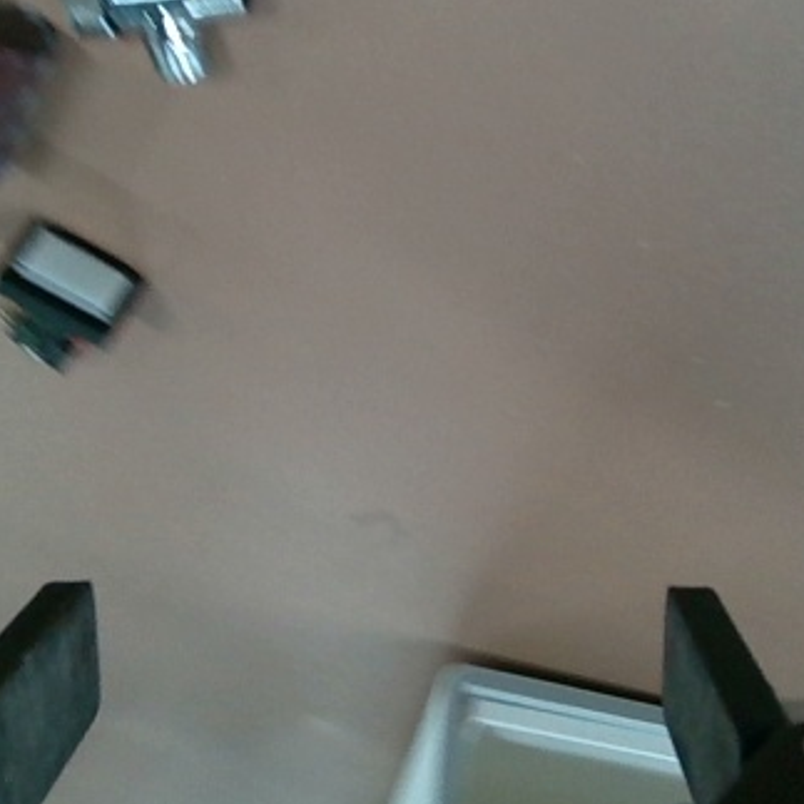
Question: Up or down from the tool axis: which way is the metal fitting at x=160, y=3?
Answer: up

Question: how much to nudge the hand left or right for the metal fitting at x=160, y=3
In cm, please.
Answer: left by 8

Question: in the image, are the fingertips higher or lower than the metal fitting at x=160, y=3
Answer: lower

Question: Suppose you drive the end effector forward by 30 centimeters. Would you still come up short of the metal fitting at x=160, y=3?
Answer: no

